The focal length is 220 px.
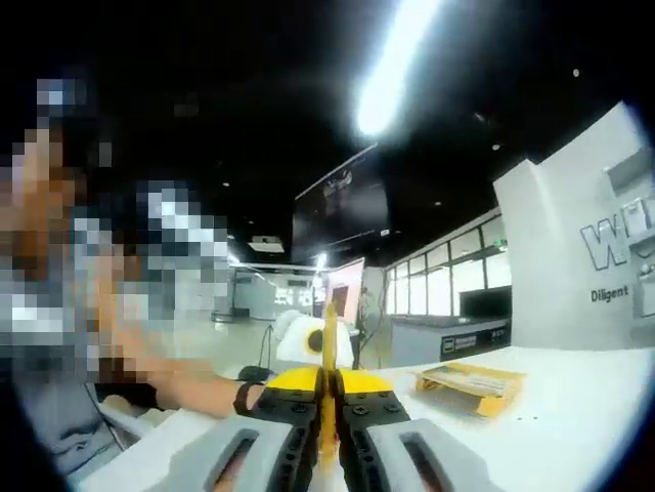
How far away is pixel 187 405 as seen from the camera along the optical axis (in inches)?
9.85

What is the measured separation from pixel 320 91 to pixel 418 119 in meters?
0.989

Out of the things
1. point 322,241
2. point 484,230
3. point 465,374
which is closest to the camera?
point 465,374

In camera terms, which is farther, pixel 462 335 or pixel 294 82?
pixel 462 335

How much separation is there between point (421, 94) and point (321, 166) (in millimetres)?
1499

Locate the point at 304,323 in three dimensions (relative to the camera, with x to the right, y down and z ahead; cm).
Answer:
(-2.6, 5.8, 21.0)

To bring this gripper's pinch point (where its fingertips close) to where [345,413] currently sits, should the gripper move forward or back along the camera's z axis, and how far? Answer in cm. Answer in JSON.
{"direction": "back", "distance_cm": 5.9}

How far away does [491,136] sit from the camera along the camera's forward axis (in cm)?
156.1

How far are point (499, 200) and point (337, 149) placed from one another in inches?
84.57

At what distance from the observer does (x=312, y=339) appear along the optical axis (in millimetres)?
205

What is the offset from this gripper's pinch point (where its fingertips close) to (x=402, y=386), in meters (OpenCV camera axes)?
(0.175, 0.259, 0.345)

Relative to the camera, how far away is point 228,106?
1532 millimetres

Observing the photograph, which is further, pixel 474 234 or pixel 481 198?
pixel 474 234

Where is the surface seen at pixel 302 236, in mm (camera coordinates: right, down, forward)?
(-129, -133, 986)

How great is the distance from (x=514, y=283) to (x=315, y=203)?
2.387 meters

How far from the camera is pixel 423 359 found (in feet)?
6.900

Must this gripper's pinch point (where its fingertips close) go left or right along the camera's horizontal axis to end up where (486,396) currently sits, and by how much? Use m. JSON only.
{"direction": "right", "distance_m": 0.257}

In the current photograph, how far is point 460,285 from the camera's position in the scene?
12.249 ft

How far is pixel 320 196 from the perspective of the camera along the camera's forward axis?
0.898 m

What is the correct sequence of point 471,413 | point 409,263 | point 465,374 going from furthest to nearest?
point 409,263, point 465,374, point 471,413

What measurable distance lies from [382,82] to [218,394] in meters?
1.842

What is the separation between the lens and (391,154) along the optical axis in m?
2.238

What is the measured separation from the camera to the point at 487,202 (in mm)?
2717

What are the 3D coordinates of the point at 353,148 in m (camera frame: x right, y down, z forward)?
(0.262, -1.319, 2.173)

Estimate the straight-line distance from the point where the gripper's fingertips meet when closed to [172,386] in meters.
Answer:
0.339

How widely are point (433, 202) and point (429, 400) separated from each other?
3334 mm

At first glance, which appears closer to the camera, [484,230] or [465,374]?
[465,374]
